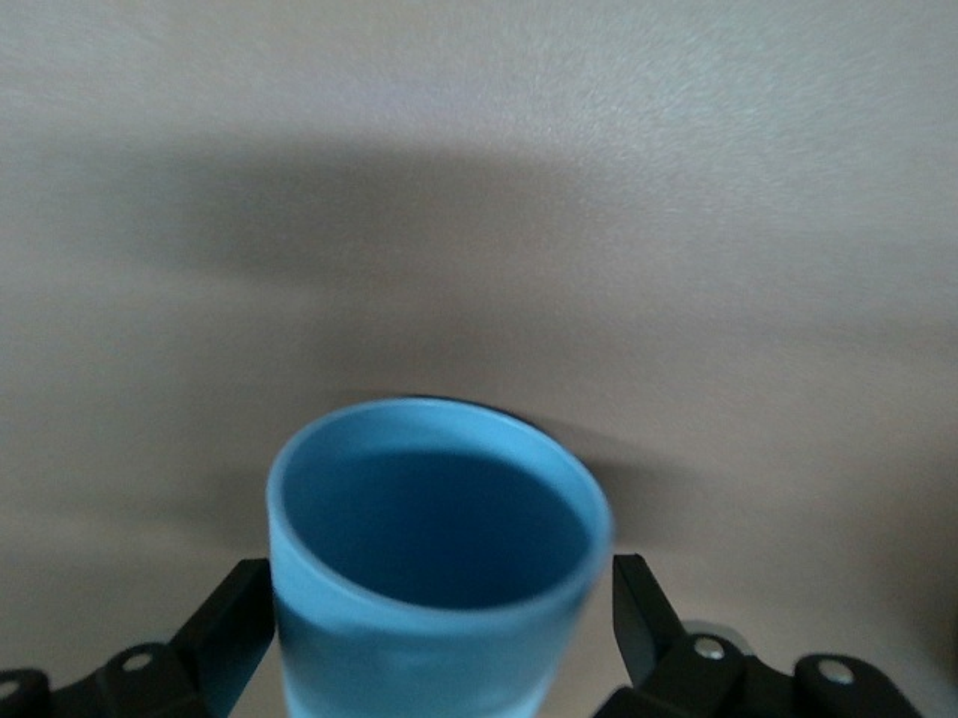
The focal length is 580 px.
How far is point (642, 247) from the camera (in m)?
0.151
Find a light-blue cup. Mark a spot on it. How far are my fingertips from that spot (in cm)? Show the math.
Where the fingertips would meet: pixel (444, 572), depth: about 16.4 cm
Light-blue cup: pixel (440, 561), depth: about 17.9 cm
Forward = object depth - fingertip depth = 17.9 - 16.4 = 1.5 cm
Right of the fingertips: about -0.2 cm
Down from the fingertips: about 0.2 cm
Straight-line distance = sqrt(forward^2 + right^2 + down^2) = sqrt(1.5^2 + (-0.2)^2 + 0.2^2) = 1.5 cm
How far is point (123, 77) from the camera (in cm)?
14.4
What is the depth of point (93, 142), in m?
0.149
